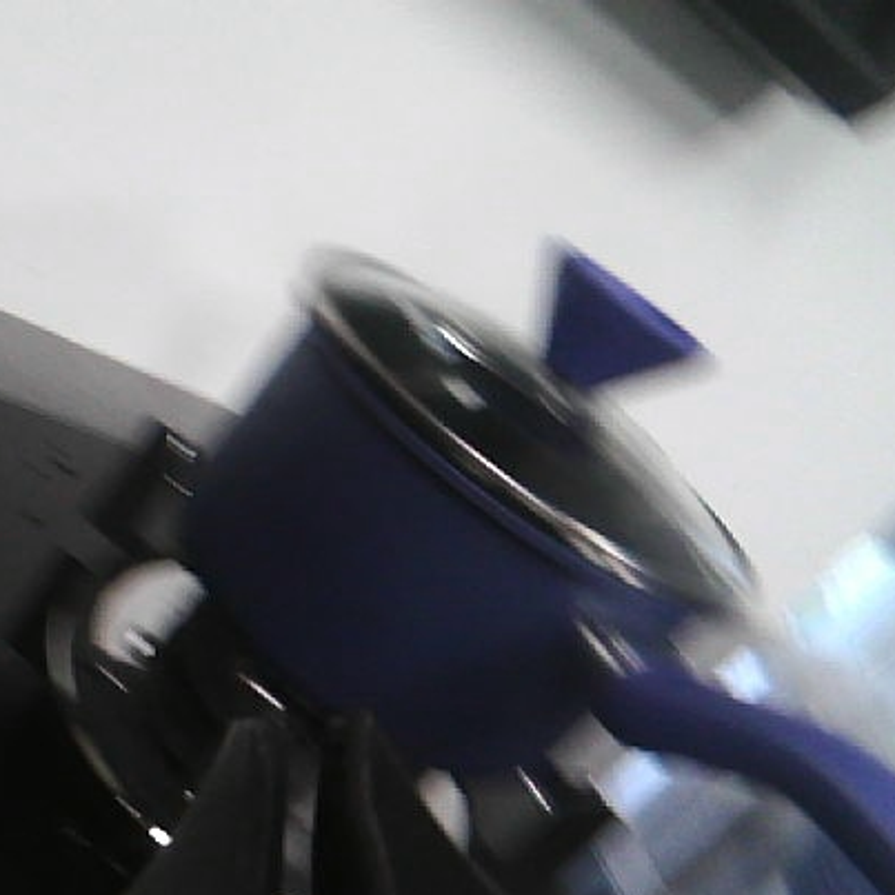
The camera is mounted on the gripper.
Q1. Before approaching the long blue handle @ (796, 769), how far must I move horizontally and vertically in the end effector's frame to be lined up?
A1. 10.2 cm to the right; 6.1 cm down

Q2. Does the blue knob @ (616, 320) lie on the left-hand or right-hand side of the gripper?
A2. right

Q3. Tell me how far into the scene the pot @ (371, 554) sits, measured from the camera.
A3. about 27.5 cm

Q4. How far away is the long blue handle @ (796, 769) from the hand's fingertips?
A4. about 15.1 cm

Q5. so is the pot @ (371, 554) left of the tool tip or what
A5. no

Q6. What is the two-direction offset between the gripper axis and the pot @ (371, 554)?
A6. 1.9 cm to the right; 4.0 cm down

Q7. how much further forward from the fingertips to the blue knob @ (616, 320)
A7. about 20.6 cm

